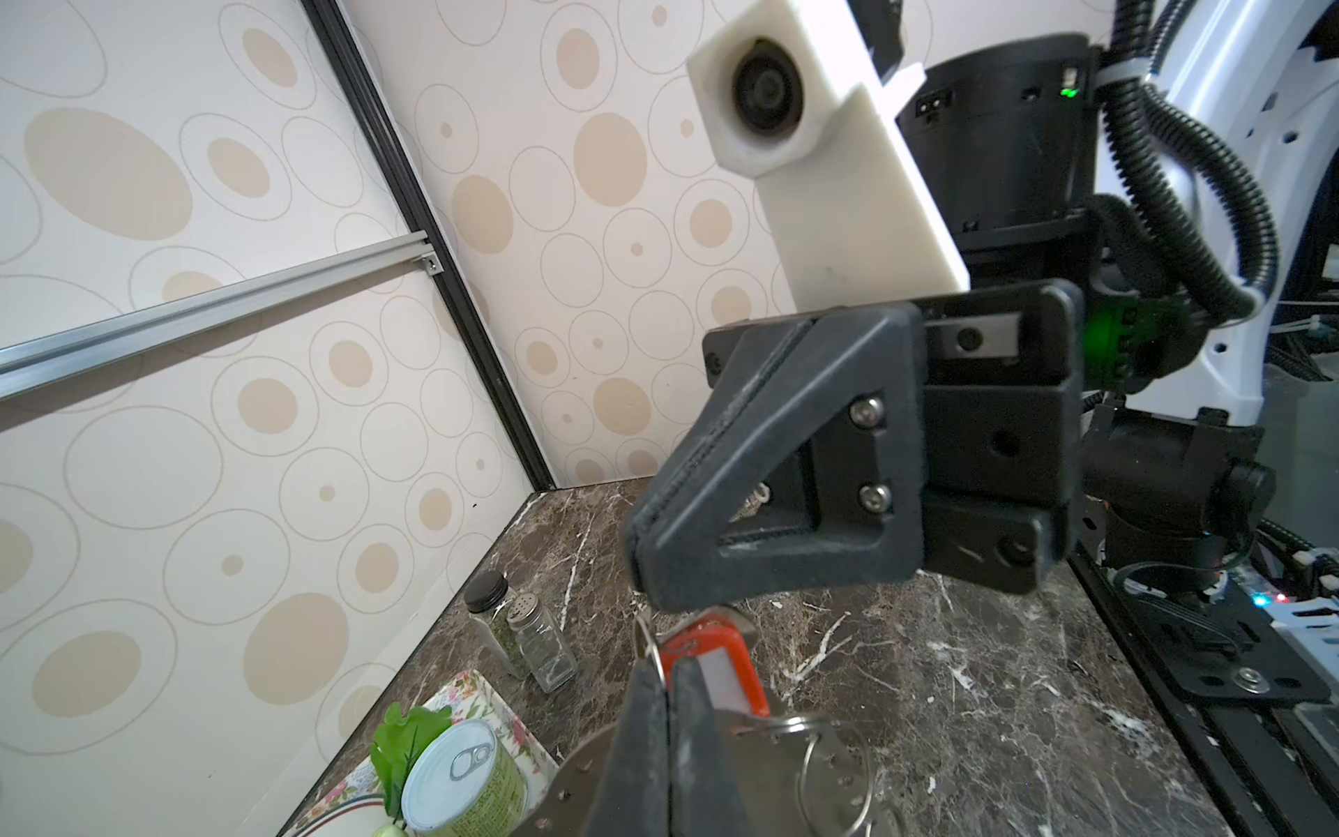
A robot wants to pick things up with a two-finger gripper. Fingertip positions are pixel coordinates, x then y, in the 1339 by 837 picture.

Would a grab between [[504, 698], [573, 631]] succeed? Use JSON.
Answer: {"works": false, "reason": "misses"}

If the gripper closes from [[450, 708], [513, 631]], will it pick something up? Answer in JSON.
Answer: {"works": false, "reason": "finger_hits_object"}

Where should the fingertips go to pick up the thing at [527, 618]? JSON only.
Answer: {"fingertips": [[476, 638], [524, 591]]}

